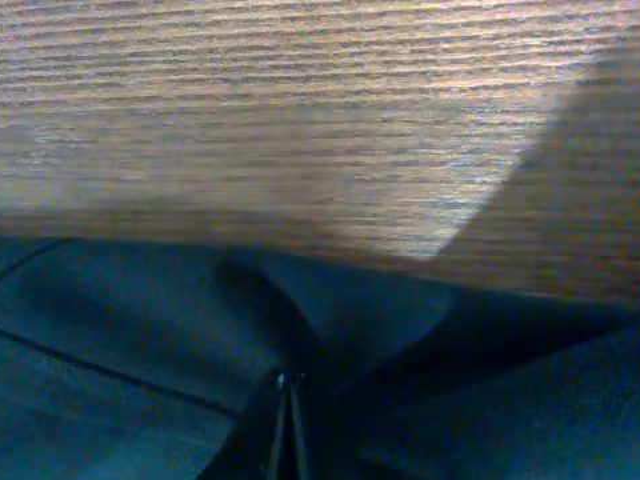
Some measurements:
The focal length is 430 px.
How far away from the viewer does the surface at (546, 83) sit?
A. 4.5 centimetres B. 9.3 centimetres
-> B.
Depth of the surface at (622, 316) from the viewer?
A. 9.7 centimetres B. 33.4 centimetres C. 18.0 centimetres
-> A.
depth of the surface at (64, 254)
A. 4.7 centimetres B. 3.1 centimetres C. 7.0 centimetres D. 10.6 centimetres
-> D.
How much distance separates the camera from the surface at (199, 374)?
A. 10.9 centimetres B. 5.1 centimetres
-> A.
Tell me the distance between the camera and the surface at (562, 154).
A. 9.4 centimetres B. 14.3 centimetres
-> A.
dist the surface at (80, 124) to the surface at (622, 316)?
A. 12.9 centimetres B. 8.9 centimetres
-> A.
